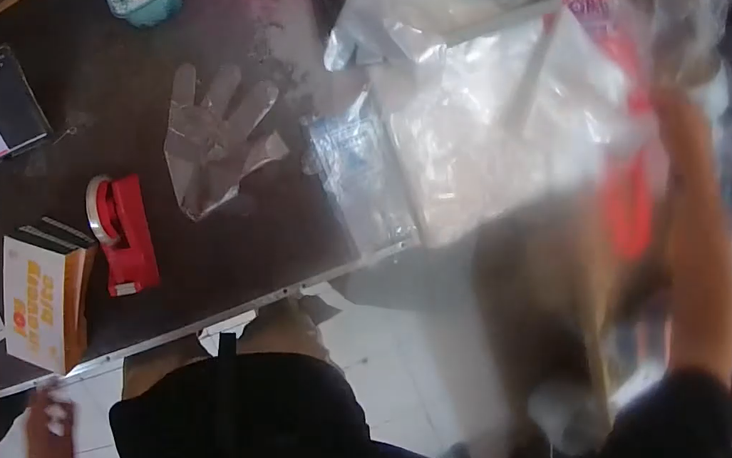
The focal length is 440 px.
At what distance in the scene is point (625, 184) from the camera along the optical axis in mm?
701

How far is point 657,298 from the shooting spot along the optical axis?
0.769 m

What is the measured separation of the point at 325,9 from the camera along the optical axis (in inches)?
22.37

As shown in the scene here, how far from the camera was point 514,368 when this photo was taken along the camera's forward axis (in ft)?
5.486

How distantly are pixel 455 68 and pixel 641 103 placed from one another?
0.385 meters

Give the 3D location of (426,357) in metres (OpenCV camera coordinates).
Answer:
(0.208, 0.459, 1.505)

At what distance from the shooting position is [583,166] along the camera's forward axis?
0.674 metres

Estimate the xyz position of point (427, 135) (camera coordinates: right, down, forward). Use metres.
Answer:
(0.085, -0.130, 0.600)

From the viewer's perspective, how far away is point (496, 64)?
2.048 ft

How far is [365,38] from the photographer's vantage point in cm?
53.9

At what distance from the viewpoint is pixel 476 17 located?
550 millimetres

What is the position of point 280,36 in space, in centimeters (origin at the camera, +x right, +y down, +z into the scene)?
(-12.6, -27.1, 57.7)

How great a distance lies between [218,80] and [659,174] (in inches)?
31.67

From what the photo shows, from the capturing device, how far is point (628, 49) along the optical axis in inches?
25.47
